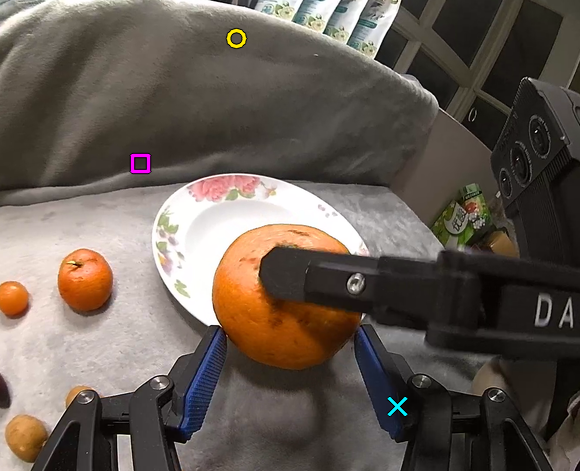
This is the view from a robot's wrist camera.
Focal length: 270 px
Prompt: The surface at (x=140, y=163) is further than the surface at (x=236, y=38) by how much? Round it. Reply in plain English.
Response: The additional distance from the camera to the surface at (x=140, y=163), beyond the surface at (x=236, y=38), is 5 centimeters.

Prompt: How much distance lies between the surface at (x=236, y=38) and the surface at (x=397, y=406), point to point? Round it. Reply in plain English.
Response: The 3D distance between the surface at (x=236, y=38) and the surface at (x=397, y=406) comes to 28 centimeters.

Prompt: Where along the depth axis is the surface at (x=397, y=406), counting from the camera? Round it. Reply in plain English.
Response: The surface at (x=397, y=406) lies at roughly 6 centimeters from the camera.

